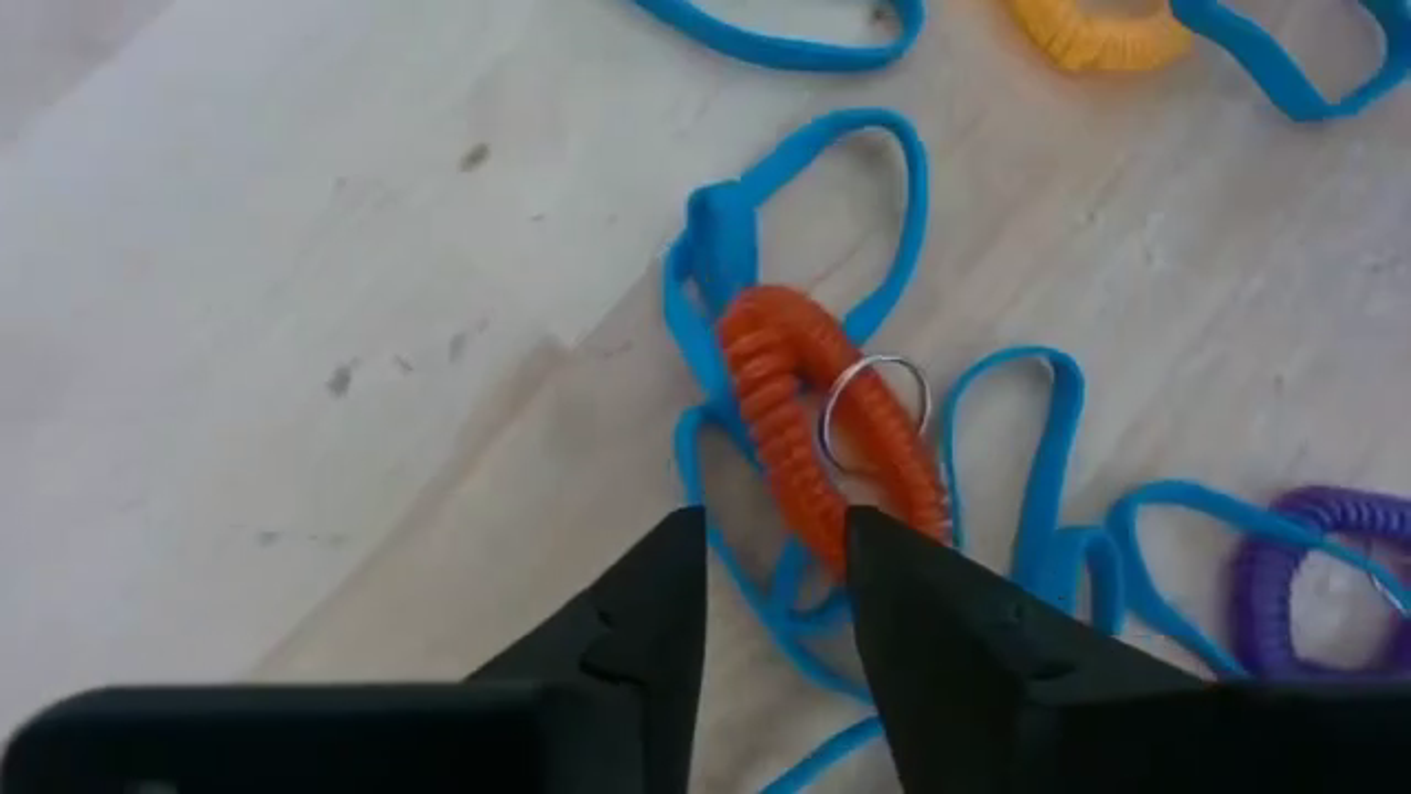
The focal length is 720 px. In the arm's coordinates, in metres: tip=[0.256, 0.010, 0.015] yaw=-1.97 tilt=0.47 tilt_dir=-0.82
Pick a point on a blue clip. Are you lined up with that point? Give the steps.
Blue clip: at (1290, 100)
Spot straight below the gripper: (744, 518)
Offset right in the picture ≈ 0.118 m
Offset up in the picture ≈ 0.087 m
Picture right, in the arm's axes = (cos(yaw), sin(yaw)) = (cos(-1.97), sin(-1.97)) = (-0.389, -0.921)
Picture up, in the arm's axes = (-sin(yaw), cos(yaw)) = (0.921, -0.389)
Move = offset right × picture right + offset up × picture up = 0.118 × (-0.389, -0.921) + 0.087 × (0.921, -0.389) = (0.034, -0.143) m
Target = tip + move = (0.256, 0.010) + (0.034, -0.143) = (0.290, -0.133) m
Distance to move = √(0.034² + (-0.143)²) = 0.147 m
Lined up (within 0.02 m)? 0.147 ≥ 0.02, so no
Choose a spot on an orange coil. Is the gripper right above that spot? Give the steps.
Orange coil: at (781, 334)
Spot straight below the gripper: (744, 518)
Offset right in the picture ≈ 0.004 m
Offset up in the picture ≈ 0.032 m
Picture right, in the arm's axes = (cos(yaw), sin(yaw)) = (cos(-1.97), sin(-1.97)) = (-0.389, -0.921)
Picture up, in the arm's axes = (-sin(yaw), cos(yaw)) = (0.921, -0.389)
Move = offset right × picture right + offset up × picture up = 0.004 × (-0.389, -0.921) + 0.032 × (0.921, -0.389) = (0.028, -0.016) m
Target = tip + move = (0.256, 0.010) + (0.028, -0.016) = (0.284, -0.006) m
Distance to move = √(0.028² + (-0.016)²) = 0.032 m
Lined up (within 0.02 m)? 0.032 ≥ 0.02, so no
